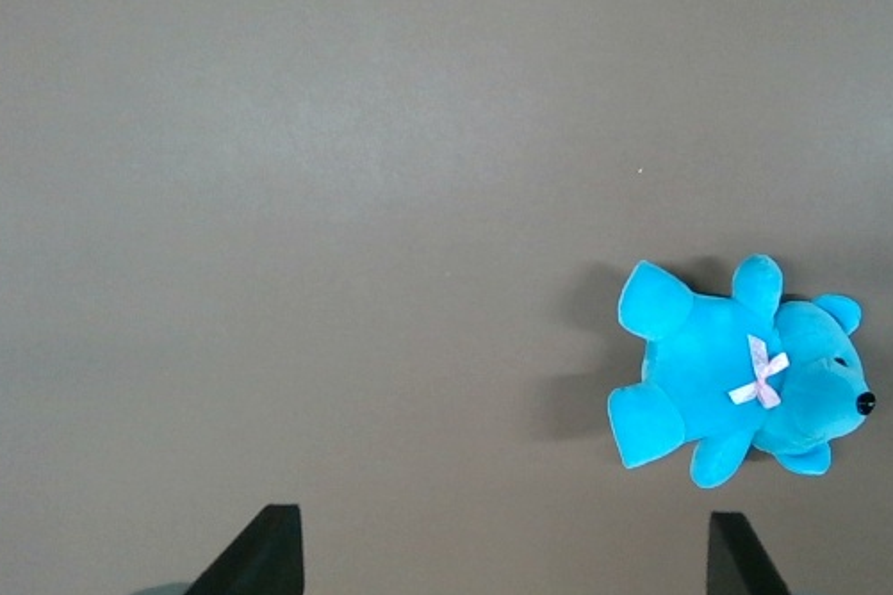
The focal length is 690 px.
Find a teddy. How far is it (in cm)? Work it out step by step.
Location: (733, 382)
Edge pixels: (642, 376), (861, 365)
Size in the image = √((861 − 642)² + (376 − 365)²) = 219 px
Actual size ≈ 16.6 cm
Depth = focal length × actual size ÷ size in the image = 690 × 16.6 ÷ 219 = 52.3 cm
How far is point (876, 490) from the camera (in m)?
0.565
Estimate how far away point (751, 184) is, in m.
0.530
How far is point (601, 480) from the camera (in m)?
0.575
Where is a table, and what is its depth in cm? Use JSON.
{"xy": [330, 120], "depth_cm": 53.3}
